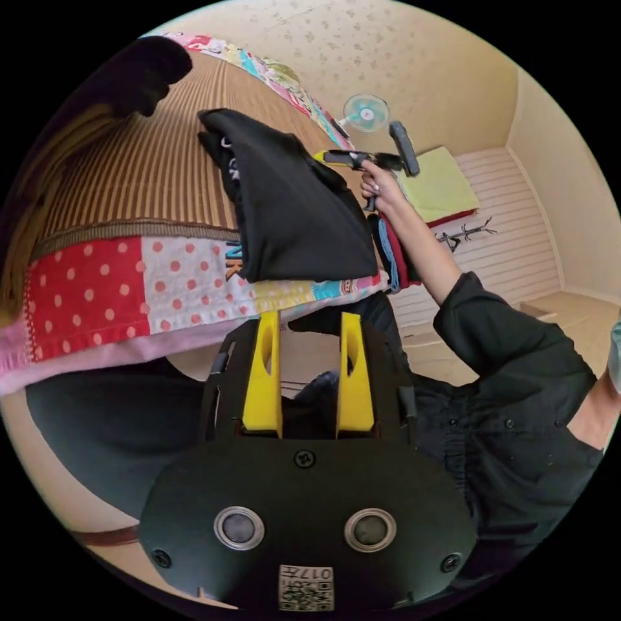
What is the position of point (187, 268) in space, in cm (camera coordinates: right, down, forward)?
(-12.0, -4.7, 14.7)

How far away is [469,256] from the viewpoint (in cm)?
197.0

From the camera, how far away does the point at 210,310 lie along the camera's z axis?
17.6 centimetres

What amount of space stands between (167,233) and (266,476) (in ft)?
0.617

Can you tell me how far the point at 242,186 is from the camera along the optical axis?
15.7 centimetres

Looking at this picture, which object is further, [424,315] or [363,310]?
[424,315]

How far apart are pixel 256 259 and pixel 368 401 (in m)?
0.173

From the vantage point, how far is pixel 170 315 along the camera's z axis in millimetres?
138

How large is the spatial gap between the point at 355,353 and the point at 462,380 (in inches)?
54.49

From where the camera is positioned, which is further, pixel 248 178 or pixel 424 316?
pixel 424 316

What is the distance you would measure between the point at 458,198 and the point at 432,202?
392 mm

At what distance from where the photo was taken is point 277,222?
0.206 metres

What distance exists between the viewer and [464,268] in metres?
2.061

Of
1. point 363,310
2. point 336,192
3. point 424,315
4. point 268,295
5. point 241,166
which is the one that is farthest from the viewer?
point 424,315

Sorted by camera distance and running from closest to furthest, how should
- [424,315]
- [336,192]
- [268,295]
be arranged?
[268,295], [336,192], [424,315]

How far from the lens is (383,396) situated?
71 millimetres

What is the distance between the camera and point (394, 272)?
80.8 centimetres

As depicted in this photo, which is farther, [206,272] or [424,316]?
[424,316]

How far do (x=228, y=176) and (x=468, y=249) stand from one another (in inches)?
119.66

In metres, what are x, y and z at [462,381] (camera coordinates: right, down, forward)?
(1.010, 0.434, 0.947)

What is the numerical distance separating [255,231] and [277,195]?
2.93 inches

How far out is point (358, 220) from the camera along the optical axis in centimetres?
47.2

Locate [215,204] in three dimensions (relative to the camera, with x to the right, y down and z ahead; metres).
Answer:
(-0.113, -0.130, 0.168)
